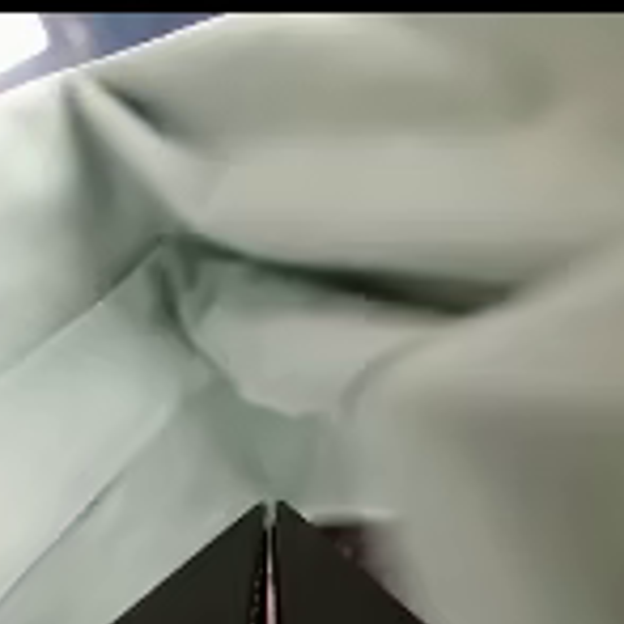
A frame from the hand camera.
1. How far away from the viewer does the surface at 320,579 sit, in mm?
Roughly 134 millimeters.
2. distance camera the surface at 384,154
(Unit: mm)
About 315 millimeters from the camera.
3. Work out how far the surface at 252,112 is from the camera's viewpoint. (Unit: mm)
It's about 315 millimeters away.
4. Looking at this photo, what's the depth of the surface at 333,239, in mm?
It's 323 millimeters away.
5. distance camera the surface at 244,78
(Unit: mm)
Looks like 307 millimeters.
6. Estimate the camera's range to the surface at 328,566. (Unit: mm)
138 millimeters or so.
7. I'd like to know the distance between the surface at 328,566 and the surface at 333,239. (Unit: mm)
194 millimeters
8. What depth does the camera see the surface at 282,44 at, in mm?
I'd estimate 299 millimeters.
